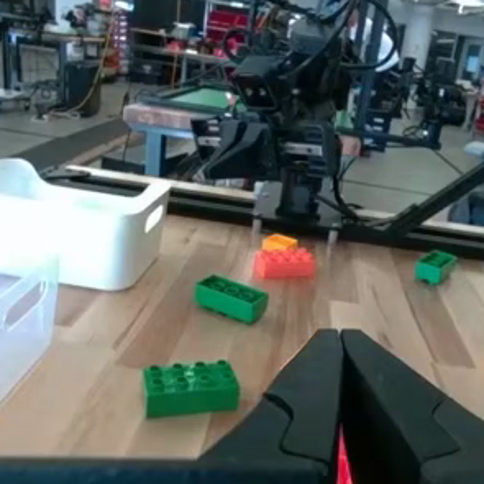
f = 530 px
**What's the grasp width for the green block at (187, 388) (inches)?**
1.3 inches

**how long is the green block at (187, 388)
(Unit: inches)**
2.5 inches

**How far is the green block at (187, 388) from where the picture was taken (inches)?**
14.2 inches

